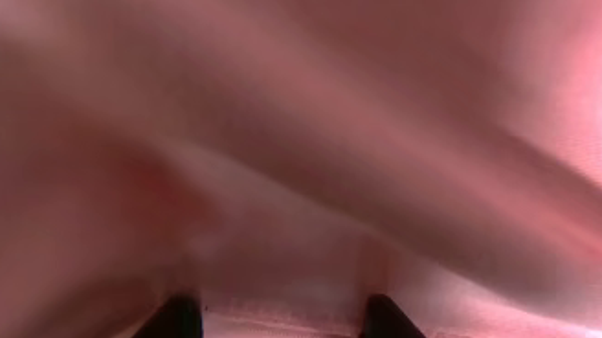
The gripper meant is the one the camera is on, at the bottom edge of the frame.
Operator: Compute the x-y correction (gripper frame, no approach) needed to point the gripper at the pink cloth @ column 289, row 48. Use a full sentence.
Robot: Aligning the claw with the pink cloth @ column 289, row 48 in the gripper's own frame takes 0.2 inches to the right and 1.7 inches up.
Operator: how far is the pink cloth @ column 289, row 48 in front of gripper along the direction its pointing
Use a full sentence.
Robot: The fingertips would come level with the pink cloth @ column 289, row 48 after a forward move of 0.5 inches.
